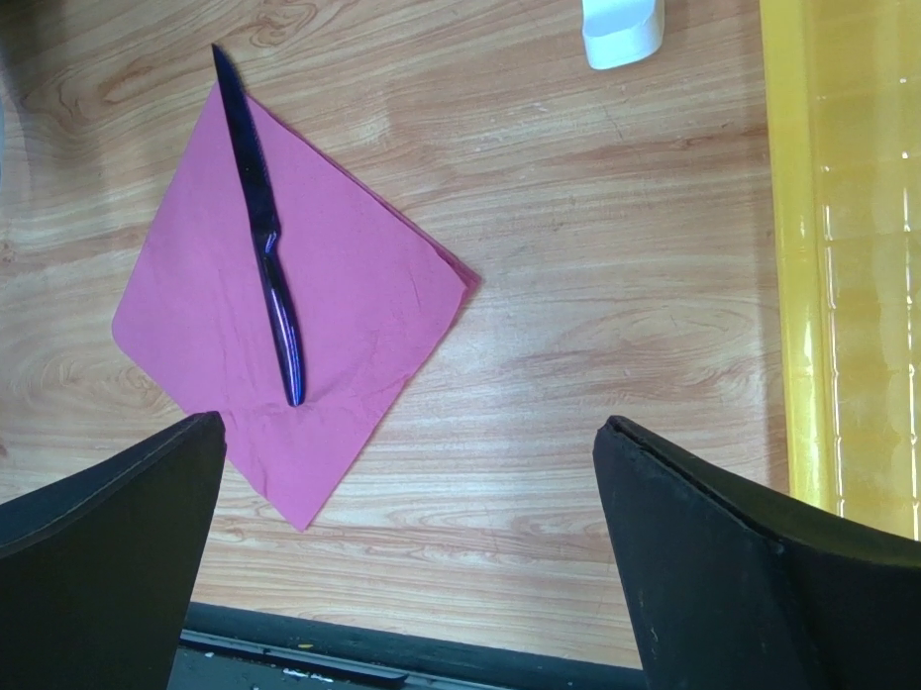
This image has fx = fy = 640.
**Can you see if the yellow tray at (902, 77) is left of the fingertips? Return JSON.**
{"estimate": false}

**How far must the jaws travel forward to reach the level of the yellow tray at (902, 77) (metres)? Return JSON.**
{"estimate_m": 0.149}

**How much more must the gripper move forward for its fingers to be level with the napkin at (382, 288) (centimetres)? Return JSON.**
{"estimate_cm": 16.8}

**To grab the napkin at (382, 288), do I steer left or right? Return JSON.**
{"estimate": "left"}

